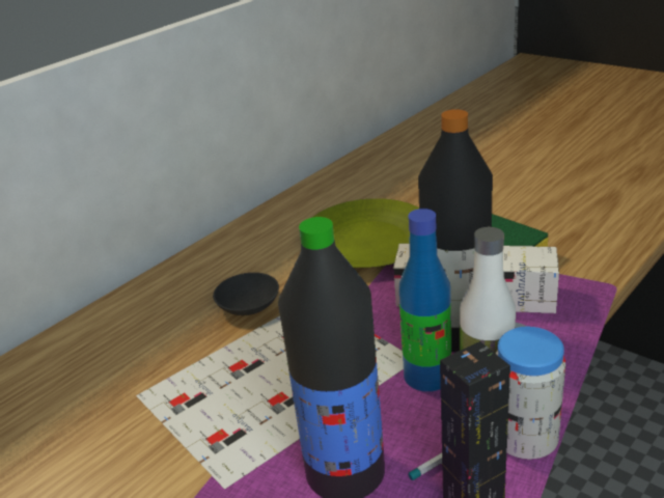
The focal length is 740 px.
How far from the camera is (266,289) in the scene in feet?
3.665

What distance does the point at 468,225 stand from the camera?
870 millimetres

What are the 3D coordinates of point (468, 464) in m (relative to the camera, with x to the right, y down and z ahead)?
(0.126, 0.199, 0.685)

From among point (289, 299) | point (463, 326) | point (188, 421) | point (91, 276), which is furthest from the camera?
point (91, 276)

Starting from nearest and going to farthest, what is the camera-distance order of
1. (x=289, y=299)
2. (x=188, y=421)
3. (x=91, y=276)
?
(x=289, y=299) < (x=188, y=421) < (x=91, y=276)

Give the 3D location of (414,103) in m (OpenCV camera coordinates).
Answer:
(0.191, -0.338, 1.723)

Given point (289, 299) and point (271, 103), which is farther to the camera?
point (271, 103)

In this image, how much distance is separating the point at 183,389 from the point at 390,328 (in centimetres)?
29.0

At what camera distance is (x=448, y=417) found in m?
0.689

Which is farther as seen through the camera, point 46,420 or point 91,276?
point 91,276

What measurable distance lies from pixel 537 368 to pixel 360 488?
22.1cm

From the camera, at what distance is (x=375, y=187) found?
139.3 centimetres

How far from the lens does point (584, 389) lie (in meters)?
2.074

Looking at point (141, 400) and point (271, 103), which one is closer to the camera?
point (141, 400)

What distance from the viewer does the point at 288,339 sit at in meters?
0.690

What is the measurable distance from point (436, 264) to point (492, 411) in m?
0.213

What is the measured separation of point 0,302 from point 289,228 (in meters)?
0.474

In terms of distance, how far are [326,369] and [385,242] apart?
0.548m

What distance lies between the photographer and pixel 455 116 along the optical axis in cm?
83.7

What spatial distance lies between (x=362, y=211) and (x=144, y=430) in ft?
1.832

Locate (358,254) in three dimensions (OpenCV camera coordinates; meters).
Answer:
(0.042, 0.009, 1.187)

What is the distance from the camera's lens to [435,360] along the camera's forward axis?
88.5cm

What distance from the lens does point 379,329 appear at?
1024 mm
